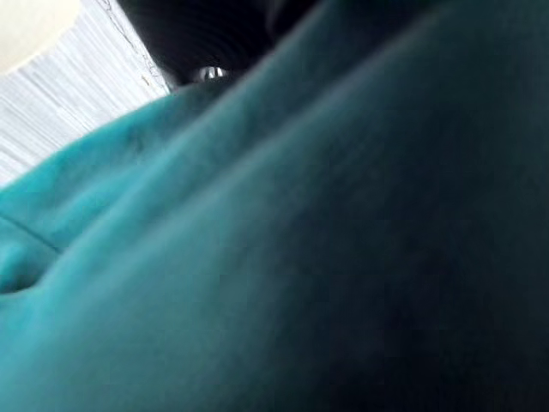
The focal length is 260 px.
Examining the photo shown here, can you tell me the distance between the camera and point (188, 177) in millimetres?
64

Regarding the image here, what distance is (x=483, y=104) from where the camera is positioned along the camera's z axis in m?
0.046

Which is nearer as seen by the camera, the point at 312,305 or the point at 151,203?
the point at 312,305

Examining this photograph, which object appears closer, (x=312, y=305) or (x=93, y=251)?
(x=312, y=305)

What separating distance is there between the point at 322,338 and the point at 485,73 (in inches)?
2.18

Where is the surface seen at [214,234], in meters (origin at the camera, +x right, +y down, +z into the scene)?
(-0.015, 0.005, 0.057)

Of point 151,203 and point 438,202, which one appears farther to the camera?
point 151,203

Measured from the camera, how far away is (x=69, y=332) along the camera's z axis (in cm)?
6.2

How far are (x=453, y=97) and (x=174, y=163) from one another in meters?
0.062

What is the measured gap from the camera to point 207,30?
6.0 cm

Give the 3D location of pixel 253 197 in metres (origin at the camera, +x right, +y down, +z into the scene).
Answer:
(-0.006, -0.003, 0.056)

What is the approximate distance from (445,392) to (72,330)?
0.255 feet

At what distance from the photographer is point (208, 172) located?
62 millimetres

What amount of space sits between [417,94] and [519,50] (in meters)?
0.019

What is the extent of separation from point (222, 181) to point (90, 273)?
0.141 feet

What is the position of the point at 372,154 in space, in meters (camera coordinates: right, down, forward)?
(0.018, -0.012, 0.050)

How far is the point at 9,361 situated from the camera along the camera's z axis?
0.211 feet

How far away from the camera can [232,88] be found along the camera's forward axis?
0.214 ft

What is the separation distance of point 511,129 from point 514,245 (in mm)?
20

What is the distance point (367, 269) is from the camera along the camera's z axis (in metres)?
0.046

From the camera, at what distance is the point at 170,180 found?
6.6cm
